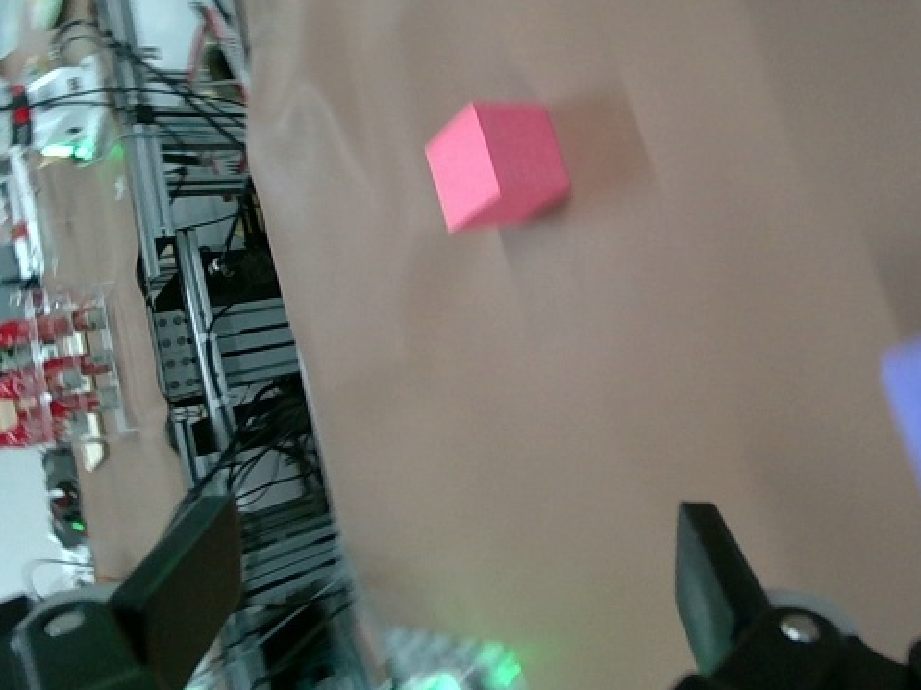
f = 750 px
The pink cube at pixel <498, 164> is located 29.2 centimeters from the end effector's fingertips.
